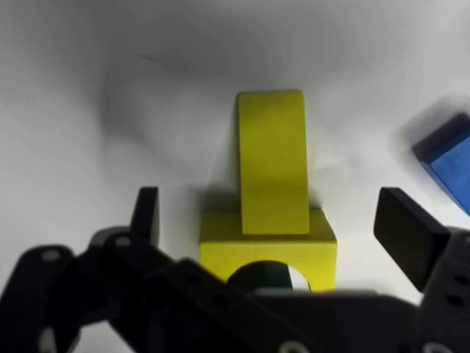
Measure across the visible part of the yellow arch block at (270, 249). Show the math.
True size ≈ 6.0 cm
Endpoints: (199, 249), (336, 249)
Size in pixels = 336 - 199 = 137 px
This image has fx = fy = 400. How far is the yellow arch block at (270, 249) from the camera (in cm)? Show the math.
Depth = focal length · true size / size in pixels = 400 · 6.0 / 137 = 17.5 cm
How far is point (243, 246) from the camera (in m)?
0.181
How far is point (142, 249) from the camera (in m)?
0.112
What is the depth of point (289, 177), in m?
0.185
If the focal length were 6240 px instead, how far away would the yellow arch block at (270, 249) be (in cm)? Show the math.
Depth = focal length · true size / size in pixels = 6240 · 6.0 / 137 = 273.3 cm
